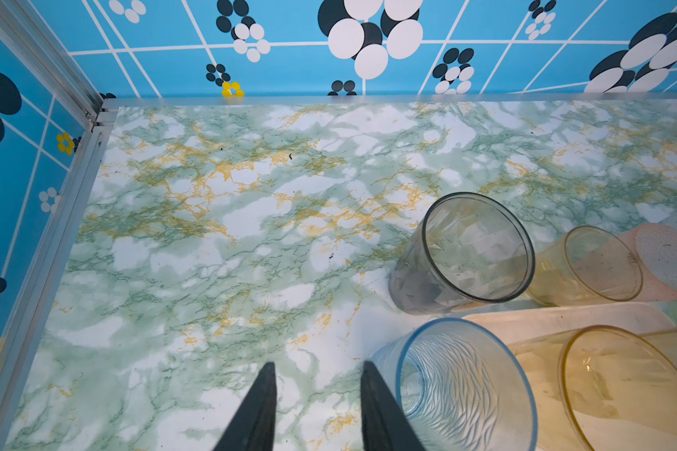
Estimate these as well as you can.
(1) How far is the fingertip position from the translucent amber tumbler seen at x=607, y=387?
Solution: ~245 mm.
